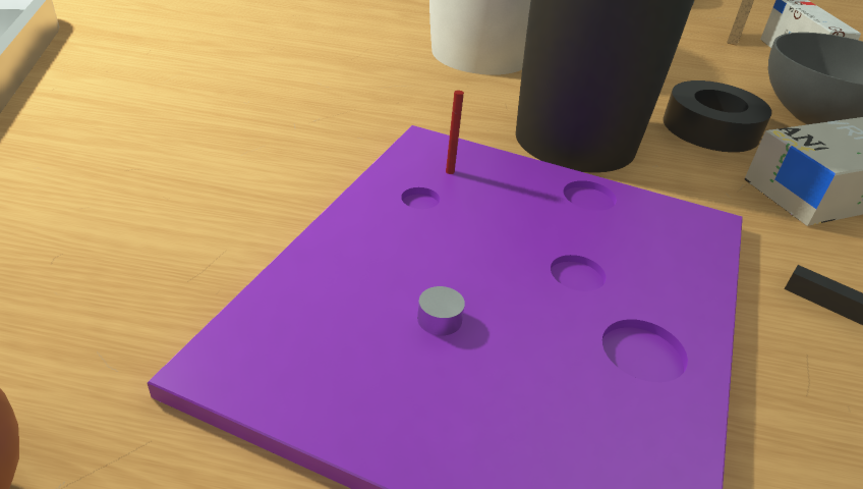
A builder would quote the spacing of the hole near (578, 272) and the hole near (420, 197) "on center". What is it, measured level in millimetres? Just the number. 83
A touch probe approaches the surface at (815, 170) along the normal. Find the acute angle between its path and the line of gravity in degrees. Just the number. 89
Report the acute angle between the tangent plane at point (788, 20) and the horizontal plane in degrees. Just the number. 90
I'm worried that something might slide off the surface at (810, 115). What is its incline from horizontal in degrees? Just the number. 44
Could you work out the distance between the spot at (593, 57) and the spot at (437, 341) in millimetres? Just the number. 166
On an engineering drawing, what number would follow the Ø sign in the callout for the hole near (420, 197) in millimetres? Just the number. 19
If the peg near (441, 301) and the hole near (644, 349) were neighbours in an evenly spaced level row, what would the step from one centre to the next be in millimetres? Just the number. 77
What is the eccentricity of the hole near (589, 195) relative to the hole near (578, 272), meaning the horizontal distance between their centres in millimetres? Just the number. 63
